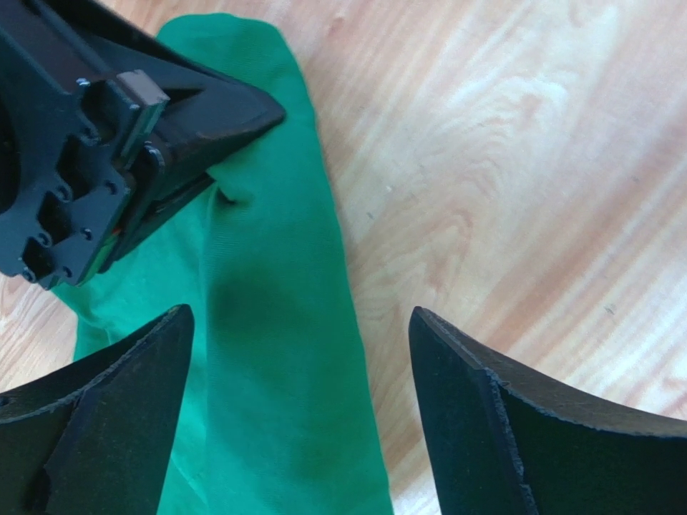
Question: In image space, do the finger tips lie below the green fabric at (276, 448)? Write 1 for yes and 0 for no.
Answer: 0

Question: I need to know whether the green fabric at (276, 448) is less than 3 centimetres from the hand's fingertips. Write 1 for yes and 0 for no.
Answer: 0

